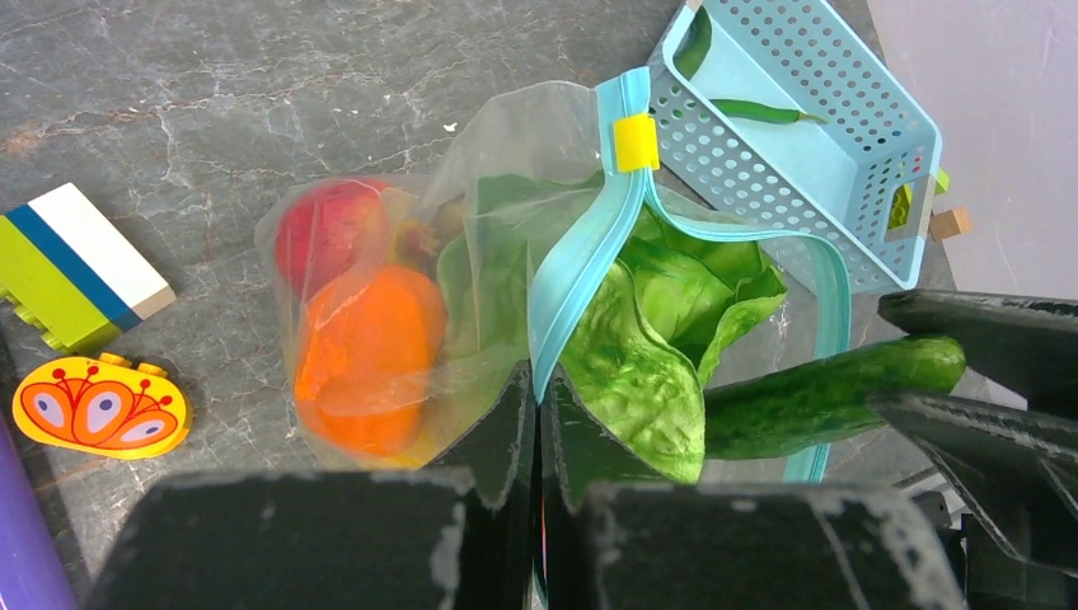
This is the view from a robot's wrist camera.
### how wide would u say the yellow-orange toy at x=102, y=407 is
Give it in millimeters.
44

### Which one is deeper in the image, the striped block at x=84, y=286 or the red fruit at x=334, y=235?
red fruit

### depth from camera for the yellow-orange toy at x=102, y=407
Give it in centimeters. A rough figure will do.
24

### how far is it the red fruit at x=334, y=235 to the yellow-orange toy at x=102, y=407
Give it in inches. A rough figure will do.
5

